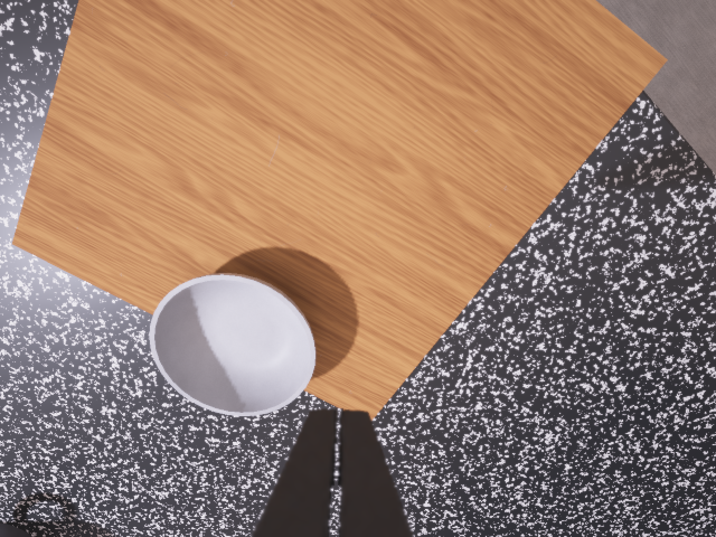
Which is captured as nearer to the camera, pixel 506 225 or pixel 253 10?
pixel 253 10

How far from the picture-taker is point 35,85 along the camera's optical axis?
0.205 m

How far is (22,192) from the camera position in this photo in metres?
0.227

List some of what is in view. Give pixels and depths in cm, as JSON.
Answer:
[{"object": "bowl", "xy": [233, 344], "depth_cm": 25.6}]

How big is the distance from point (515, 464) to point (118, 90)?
1.196 ft

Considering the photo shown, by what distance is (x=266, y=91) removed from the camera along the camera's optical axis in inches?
7.91

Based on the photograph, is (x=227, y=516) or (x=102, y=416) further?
(x=227, y=516)

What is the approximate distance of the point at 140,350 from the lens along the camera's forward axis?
0.876 ft

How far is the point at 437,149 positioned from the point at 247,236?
122 mm

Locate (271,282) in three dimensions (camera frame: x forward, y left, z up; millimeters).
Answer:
(242, 55, -9)

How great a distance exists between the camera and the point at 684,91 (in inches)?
37.34

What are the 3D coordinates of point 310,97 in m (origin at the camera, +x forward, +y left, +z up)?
(0.202, 0.025, 0.090)

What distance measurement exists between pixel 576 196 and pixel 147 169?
246 millimetres

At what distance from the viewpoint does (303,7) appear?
187 millimetres

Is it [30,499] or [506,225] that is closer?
[506,225]

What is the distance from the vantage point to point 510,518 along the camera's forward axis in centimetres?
32.0

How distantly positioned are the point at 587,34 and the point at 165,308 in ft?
0.876

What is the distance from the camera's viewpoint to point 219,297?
0.794ft
